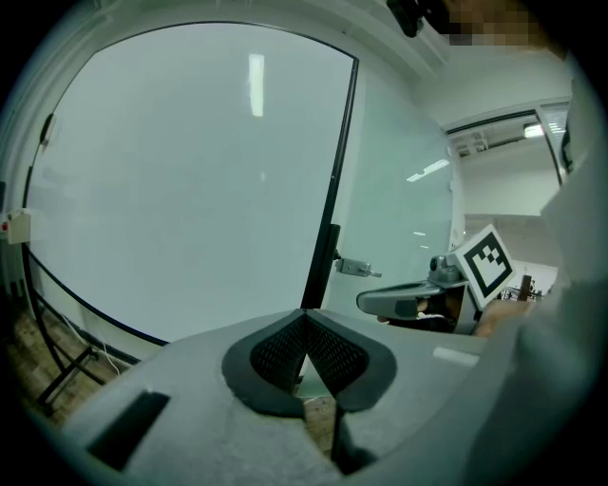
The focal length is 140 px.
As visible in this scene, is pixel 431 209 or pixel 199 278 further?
pixel 431 209

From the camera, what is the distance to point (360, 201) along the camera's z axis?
0.818 metres

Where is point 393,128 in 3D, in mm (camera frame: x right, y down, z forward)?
(613, -796, 753)

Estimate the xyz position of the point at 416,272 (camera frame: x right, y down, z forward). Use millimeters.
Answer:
(610, 172, 670)

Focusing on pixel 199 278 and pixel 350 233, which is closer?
pixel 199 278

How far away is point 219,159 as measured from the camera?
25.1 centimetres

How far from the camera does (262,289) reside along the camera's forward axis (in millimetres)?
317

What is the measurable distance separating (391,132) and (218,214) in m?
1.152

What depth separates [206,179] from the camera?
0.812ft

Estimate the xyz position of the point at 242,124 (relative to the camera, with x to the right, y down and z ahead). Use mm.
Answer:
(-144, -266, 255)

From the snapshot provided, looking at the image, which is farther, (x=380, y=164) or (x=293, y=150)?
(x=380, y=164)

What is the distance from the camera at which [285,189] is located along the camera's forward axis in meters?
0.310

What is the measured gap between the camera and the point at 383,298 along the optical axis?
14.2 cm

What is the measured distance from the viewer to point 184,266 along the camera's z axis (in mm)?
248

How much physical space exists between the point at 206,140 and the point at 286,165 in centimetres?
18.8

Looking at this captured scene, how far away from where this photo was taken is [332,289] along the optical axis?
838mm

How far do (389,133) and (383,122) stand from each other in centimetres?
11.5

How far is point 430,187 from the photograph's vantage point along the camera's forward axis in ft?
2.158

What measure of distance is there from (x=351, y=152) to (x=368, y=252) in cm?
64.8

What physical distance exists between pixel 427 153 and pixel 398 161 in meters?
0.225

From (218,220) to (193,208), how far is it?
61 millimetres
